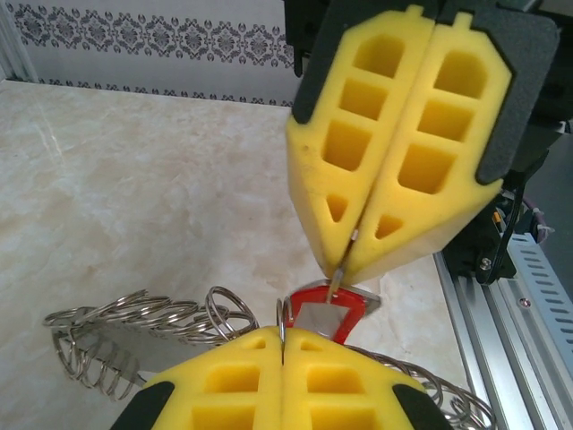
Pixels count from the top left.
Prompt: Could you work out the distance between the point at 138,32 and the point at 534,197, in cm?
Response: ~69.8 centimeters

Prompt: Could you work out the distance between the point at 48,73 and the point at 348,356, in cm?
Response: ~85.5 centimeters

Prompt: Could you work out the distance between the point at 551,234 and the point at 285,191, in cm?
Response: ~33.4 centimeters

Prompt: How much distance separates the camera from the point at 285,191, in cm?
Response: ~45.9 centimeters

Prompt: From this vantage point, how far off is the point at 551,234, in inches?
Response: ~16.9 inches

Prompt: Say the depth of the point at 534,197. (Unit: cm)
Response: ~47.8 centimeters

